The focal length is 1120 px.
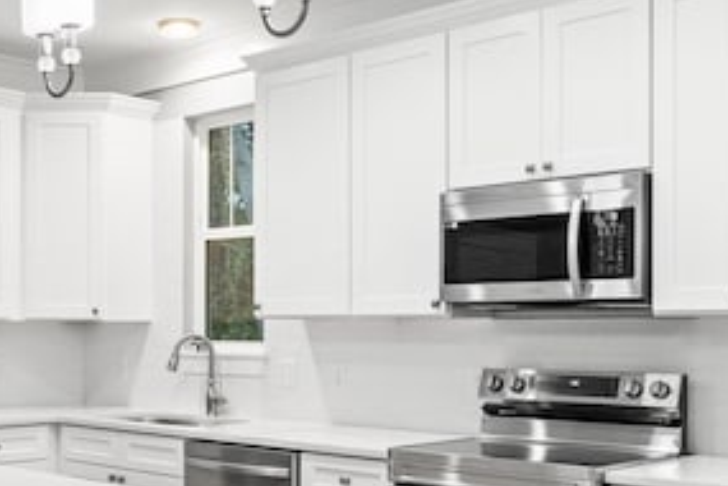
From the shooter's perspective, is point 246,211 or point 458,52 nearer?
point 458,52

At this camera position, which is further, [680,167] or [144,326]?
[144,326]

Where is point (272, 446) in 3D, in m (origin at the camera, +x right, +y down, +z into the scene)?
(-0.34, 0.76, 4.14)

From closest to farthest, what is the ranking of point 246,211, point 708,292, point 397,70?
point 708,292 < point 397,70 < point 246,211

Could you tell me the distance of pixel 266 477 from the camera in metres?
4.15

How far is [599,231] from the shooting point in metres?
3.67

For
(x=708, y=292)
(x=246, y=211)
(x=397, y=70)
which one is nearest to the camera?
(x=708, y=292)

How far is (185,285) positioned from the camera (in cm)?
547

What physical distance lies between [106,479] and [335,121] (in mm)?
1830

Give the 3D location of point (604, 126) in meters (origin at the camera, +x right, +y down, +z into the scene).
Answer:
(0.75, -0.36, 3.70)

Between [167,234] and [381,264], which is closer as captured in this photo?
[381,264]

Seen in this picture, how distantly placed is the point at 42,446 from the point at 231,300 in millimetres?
1128

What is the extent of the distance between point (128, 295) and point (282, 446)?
5.34ft

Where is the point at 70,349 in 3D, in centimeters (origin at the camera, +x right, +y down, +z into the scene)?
(-155, 56, 577)

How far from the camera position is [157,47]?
546 cm

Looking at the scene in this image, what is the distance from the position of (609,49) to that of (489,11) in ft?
1.56

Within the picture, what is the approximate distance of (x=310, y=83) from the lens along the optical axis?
4.49m

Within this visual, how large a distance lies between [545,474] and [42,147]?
3057 millimetres

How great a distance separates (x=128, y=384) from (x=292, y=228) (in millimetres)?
1603

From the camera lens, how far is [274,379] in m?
4.97

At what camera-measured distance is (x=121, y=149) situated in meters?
5.40

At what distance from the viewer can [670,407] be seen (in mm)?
3740

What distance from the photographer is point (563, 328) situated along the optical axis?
4.07m
